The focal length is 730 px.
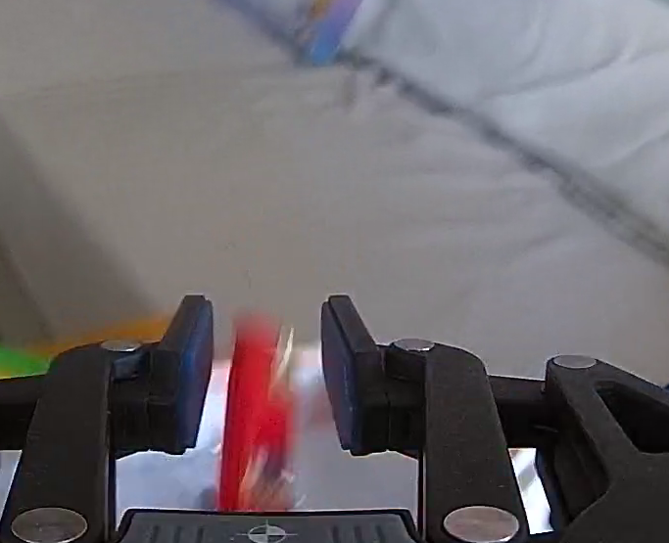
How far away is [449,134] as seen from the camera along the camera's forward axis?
3.115 ft

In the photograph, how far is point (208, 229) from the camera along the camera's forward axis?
0.660 meters

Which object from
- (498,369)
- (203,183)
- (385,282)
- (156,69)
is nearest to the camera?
(498,369)

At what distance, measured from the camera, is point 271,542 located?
0.064m

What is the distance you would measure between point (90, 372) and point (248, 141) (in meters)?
0.739

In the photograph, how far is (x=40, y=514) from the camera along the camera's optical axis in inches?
2.54

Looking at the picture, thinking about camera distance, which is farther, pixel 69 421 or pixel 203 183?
pixel 203 183

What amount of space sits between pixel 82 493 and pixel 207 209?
63.2 cm

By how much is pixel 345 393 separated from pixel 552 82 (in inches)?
36.08

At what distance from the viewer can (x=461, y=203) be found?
2.626ft

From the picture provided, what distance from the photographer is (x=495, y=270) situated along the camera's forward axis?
0.705 metres

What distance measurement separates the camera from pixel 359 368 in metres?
0.111

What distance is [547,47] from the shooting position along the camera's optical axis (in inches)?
36.70

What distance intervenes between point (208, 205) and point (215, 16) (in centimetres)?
56.4

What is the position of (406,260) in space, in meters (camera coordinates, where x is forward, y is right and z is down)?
(0.683, 0.067, -0.009)

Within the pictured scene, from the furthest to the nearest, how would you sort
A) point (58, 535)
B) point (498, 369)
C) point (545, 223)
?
1. point (545, 223)
2. point (498, 369)
3. point (58, 535)

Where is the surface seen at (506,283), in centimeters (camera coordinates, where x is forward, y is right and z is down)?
(69.5, 16.6, 1.4)

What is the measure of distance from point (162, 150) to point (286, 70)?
33.7 cm

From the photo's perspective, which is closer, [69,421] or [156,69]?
[69,421]

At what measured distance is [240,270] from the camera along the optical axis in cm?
62.4

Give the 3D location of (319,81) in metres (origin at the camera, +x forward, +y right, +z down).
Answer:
(0.999, -0.019, -0.264)

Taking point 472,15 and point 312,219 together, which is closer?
point 312,219

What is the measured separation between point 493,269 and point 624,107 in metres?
0.346
